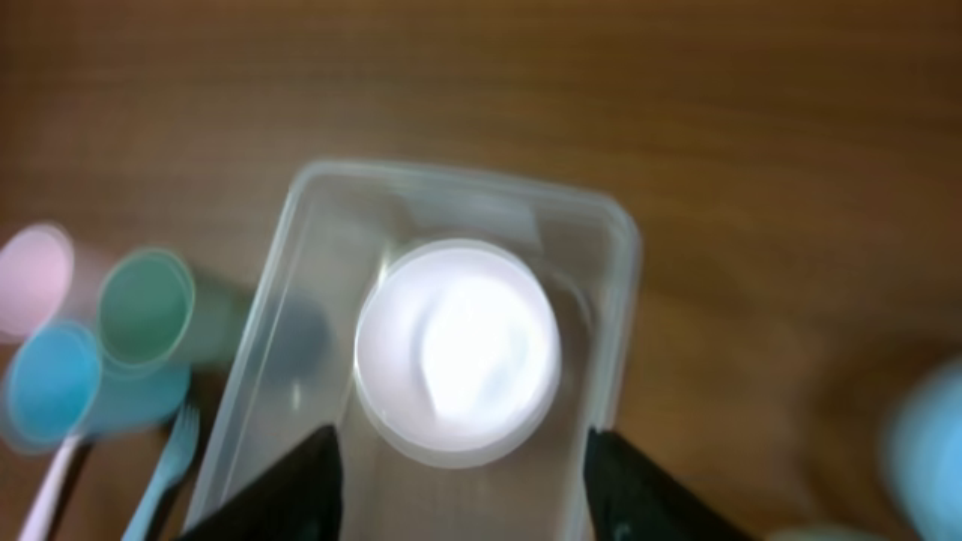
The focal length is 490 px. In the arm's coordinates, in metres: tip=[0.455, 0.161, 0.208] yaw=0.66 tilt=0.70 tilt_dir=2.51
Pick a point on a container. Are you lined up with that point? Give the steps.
Container: pixel (366, 209)
Going straight down, the gripper lands at: (557, 408)
Error right in the picture ≈ -0.106 m
Error up in the picture ≈ 0.116 m
Picture right, in the arm's axes = (cos(yaw), sin(yaw)) = (cos(0.66), sin(0.66)) = (0.790, 0.613)
Picture up, in the arm's axes = (-sin(yaw), cos(yaw)) = (-0.613, 0.790)
Move = error right × picture right + error up × picture up = -0.106 × (0.790, 0.613) + 0.116 × (-0.613, 0.790) = (-0.155, 0.027) m
New position = tip + move = (0.455, 0.161) + (-0.155, 0.027) = (0.300, 0.188) m
Length of the move = √((-0.155)² + 0.027²) = 0.157 m
Lined up (within 0.02 m)? 0.157 ≥ 0.02, so no
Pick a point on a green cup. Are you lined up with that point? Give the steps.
Green cup: pixel (172, 310)
Going straight down, the gripper lands at: (557, 408)
Error right in the picture ≈ -0.259 m
Error up in the picture ≈ 0.062 m
Picture right, in the arm's axes = (cos(yaw), sin(yaw)) = (cos(0.66), sin(0.66)) = (0.790, 0.613)
Picture up, in the arm's axes = (-sin(yaw), cos(yaw)) = (-0.613, 0.790)
Move = error right × picture right + error up × picture up = -0.259 × (0.790, 0.613) + 0.062 × (-0.613, 0.790) = (-0.243, -0.110) m
New position = tip + move = (0.455, 0.161) + (-0.243, -0.110) = (0.212, 0.051) m
Length of the move = √((-0.243)² + (-0.110)²) = 0.267 m
Lined up (within 0.02 m)? 0.267 ≥ 0.02, so no
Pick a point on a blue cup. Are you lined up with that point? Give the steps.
Blue cup: pixel (65, 397)
Going straight down, the gripper lands at: (557, 408)
Error right in the picture ≈ -0.326 m
Error up in the picture ≈ 0.002 m
Picture right, in the arm's axes = (cos(yaw), sin(yaw)) = (cos(0.66), sin(0.66)) = (0.790, 0.613)
Picture up, in the arm's axes = (-sin(yaw), cos(yaw)) = (-0.613, 0.790)
Move = error right × picture right + error up × picture up = -0.326 × (0.790, 0.613) + 0.002 × (-0.613, 0.790) = (-0.259, -0.198) m
New position = tip + move = (0.455, 0.161) + (-0.259, -0.198) = (0.196, -0.037) m
Length of the move = √((-0.259)² + (-0.198)²) = 0.326 m
Lined up (within 0.02 m)? 0.326 ≥ 0.02, so no
